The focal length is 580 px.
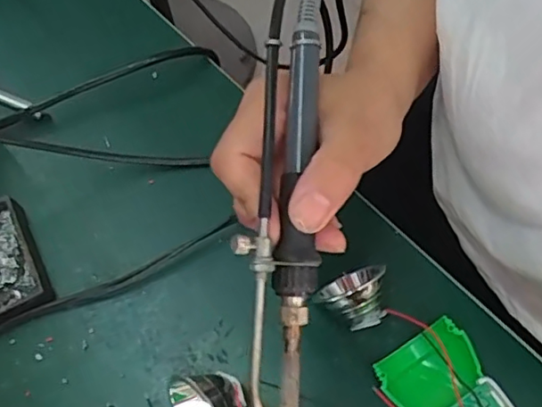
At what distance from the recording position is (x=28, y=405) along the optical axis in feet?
1.061

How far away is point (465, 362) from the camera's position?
0.301 metres

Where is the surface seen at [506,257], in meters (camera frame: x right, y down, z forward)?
(0.126, 0.029, 0.307)

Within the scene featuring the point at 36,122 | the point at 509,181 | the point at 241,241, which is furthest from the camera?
the point at 36,122

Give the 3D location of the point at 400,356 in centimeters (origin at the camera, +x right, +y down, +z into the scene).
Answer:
(7.2, 8.5, 32.1)

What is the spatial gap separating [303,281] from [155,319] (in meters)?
0.134

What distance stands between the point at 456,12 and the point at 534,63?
5.1 centimetres

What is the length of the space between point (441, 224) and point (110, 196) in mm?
213

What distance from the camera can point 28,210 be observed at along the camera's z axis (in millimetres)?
366

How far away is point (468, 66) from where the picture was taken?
273 millimetres

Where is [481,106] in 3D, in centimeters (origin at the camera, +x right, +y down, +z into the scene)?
(10.0, -4.6, 27.1)

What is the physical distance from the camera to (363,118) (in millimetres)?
262

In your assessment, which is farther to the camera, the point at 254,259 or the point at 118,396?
the point at 118,396

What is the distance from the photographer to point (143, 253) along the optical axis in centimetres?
35.7

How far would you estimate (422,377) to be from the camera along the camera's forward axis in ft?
1.041

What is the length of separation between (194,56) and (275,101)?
17.8 cm

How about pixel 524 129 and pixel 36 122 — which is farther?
pixel 36 122

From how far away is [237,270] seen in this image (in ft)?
1.176

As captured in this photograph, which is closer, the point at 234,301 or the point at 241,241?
the point at 241,241

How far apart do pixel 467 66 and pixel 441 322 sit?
0.135m

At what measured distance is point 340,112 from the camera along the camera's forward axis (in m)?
0.259

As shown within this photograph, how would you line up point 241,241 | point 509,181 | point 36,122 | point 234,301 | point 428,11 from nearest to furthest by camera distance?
point 241,241 < point 509,181 < point 428,11 < point 234,301 < point 36,122

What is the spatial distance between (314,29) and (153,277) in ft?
0.590
